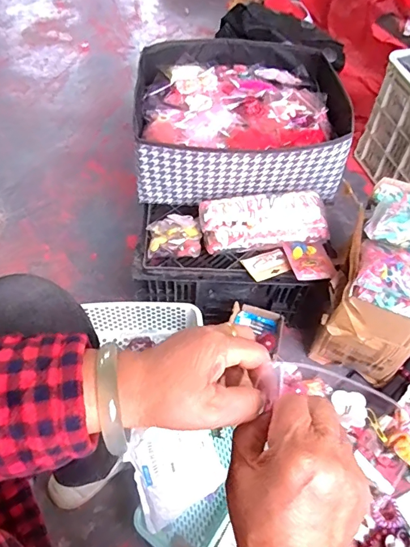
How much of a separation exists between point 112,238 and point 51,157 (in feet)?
1.249

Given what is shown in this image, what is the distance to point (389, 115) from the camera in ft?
3.653

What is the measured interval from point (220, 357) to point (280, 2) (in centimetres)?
186.7

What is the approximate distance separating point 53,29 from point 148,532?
1.849 m

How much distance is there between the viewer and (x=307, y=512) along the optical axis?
235 mm

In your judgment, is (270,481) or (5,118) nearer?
(270,481)

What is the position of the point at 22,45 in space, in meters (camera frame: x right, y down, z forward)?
(-0.684, -0.853, 1.609)

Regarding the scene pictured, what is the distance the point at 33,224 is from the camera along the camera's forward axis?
1.113m

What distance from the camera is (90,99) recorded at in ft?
4.832

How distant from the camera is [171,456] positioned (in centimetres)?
69.1

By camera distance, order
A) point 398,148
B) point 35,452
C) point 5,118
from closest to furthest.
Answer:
point 35,452, point 398,148, point 5,118

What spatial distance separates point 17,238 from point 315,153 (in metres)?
0.752

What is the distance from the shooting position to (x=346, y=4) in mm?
1618

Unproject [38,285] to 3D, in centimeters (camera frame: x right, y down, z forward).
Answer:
(-16.9, 1.2, 43.6)

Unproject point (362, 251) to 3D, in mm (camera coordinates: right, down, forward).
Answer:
(259, -36, 710)

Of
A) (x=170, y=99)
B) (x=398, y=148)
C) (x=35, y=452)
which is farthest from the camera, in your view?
(x=398, y=148)

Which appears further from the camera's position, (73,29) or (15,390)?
(73,29)

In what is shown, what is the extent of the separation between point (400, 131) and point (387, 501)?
2.794 feet

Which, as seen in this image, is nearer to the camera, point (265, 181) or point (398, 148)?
point (265, 181)

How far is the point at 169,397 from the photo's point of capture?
0.272 m

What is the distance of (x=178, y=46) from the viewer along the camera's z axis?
938mm

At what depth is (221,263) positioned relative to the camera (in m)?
0.830

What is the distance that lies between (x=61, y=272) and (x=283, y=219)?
55.7cm
